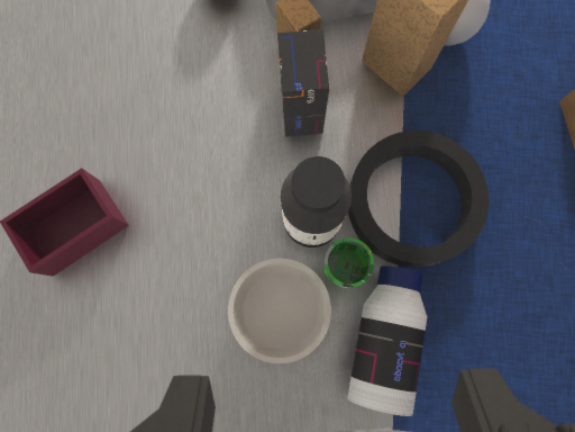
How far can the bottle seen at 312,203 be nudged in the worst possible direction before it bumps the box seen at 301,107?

About 4.6 cm.

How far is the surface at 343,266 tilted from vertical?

About 90 deg.

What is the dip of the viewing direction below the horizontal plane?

About 78 deg.

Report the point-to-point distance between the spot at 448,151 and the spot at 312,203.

About 14.4 cm.

